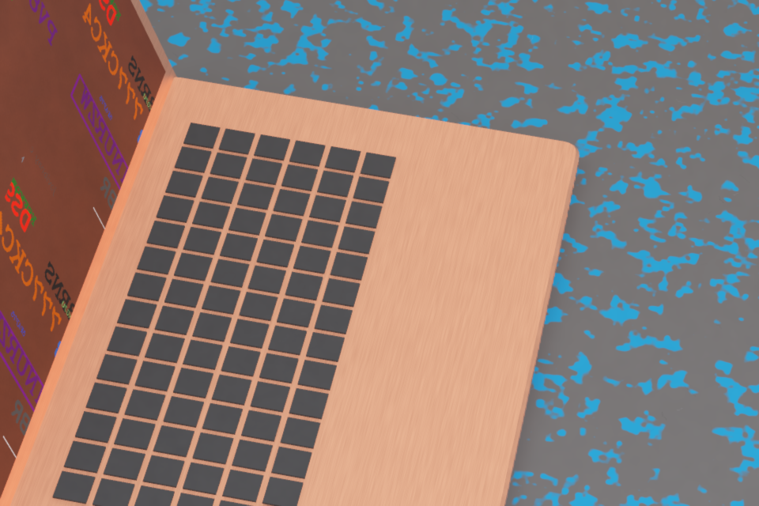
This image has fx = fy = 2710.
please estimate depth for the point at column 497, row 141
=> 1.44 m
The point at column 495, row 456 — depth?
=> 1.28 m
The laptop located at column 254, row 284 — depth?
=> 1.35 m
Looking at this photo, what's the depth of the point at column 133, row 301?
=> 1.34 m
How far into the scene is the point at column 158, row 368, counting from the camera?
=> 1.31 m
